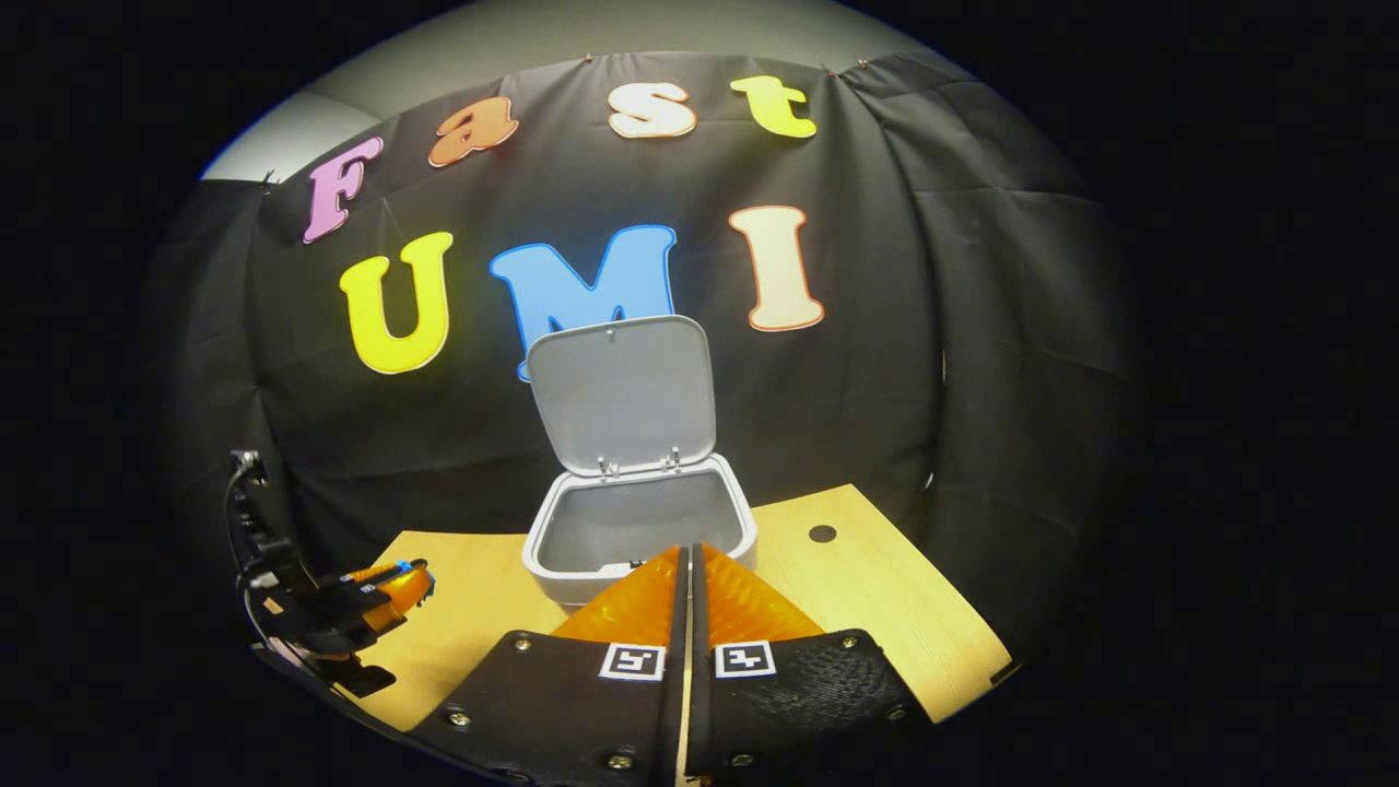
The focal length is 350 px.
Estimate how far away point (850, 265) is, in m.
0.658
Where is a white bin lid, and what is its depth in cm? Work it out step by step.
Pixel: (619, 373)
Edges: (538, 408), (711, 383)
Span in pixels = √((711 − 538)² + (408 − 383)²) = 175 px
True span ≈ 19.8 cm
Depth = focal length × true span ÷ span in pixels = 350 × 19.8 ÷ 175 = 39.6 cm
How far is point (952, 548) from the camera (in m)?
0.637
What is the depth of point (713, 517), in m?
0.445
